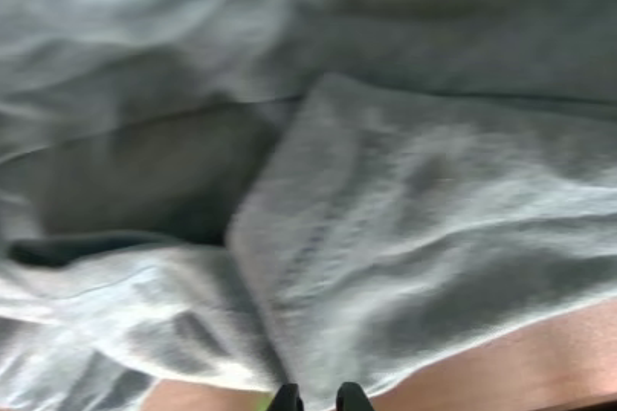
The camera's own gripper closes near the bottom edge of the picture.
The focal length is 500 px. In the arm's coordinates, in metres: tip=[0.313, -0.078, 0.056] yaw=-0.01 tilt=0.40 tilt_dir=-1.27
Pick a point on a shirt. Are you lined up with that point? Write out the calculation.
Shirt: at (477, 219)
Where the gripper would land: (320, 389)
Gap right in the picture ≈ 0.030 m
Gap up in the picture ≈ 0.030 m
Picture right, in the arm's axes = (cos(yaw), sin(yaw)) = (cos(-0.01), sin(-0.01)) = (1.000, -0.010)
Picture up, in the arm's axes = (-sin(yaw), cos(yaw)) = (0.010, 1.000)
Move = gap right × picture right + gap up × picture up = 0.030 × (1.000, -0.010) + 0.030 × (0.010, 1.000) = (0.030, 0.030) m
Goal = tip + move = (0.313, -0.078) + (0.030, 0.030) = (0.343, -0.048) m
Distance to move = √(0.030² + 0.030²) = 0.042 m
Lined up (within 0.02 m)? 0.042 ≥ 0.02, so no
